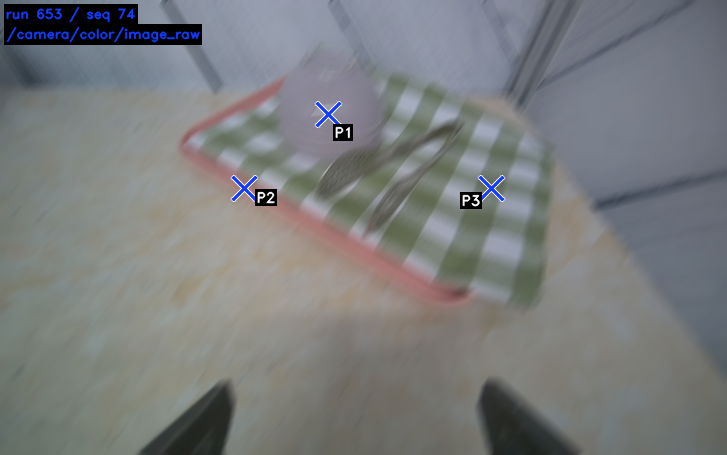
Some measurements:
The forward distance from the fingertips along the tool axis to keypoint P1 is 17 cm.
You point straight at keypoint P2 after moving 10 cm to the left and 3 cm up.
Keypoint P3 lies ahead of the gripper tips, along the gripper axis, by 15 cm.
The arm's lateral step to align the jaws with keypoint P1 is 3 cm to the left.
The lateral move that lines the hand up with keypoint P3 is 11 cm to the right.
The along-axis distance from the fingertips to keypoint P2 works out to 14 cm.
